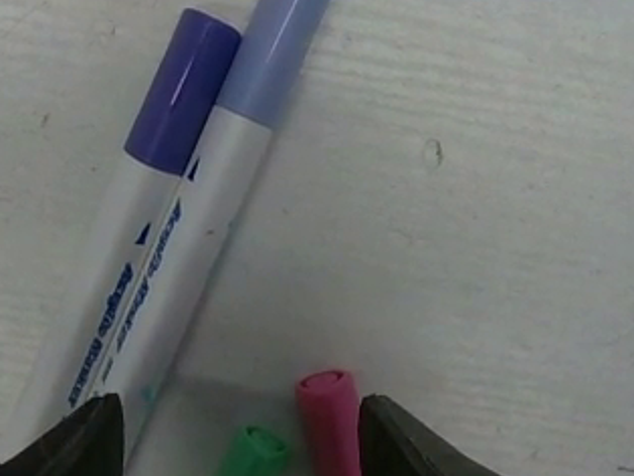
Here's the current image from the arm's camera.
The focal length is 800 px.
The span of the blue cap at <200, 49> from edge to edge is 1.2 cm.
